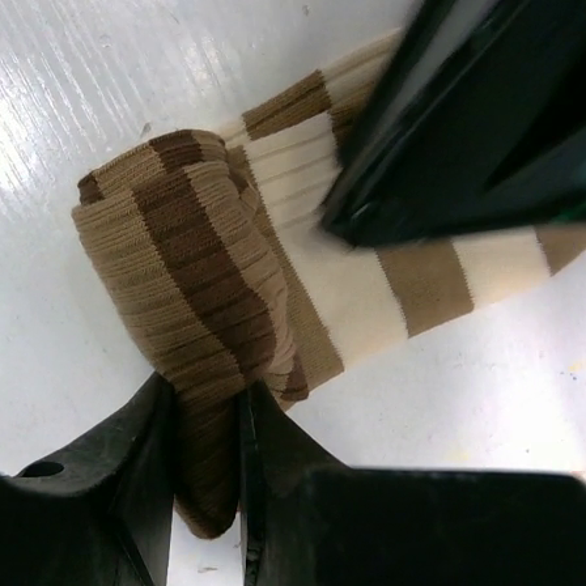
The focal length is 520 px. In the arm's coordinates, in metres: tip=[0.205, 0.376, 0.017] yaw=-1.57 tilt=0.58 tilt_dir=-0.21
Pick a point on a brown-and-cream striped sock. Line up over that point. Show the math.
Brown-and-cream striped sock: at (230, 275)
Spot straight below the gripper: (207, 364)
Gap right in the image: about 0.004 m
Gap up in the image: about 0.034 m
Image right, in the arm's axes = (cos(yaw), sin(yaw)) = (cos(-1.57), sin(-1.57)) = (0.001, -1.000)
Image up, in the arm's axes = (-sin(yaw), cos(yaw)) = (1.000, 0.001)
Move = gap right * image right + gap up * image up = 0.004 * (0.001, -1.000) + 0.034 * (1.000, 0.001) = (0.034, -0.004) m
Goal = tip + move = (0.205, 0.376) + (0.034, -0.004) = (0.239, 0.372) m
Length of the move = sqrt(0.034^2 + (-0.004)^2) = 0.034 m
Lined up before the move (within 0.02 m)? 0.034 >= 0.02, so no
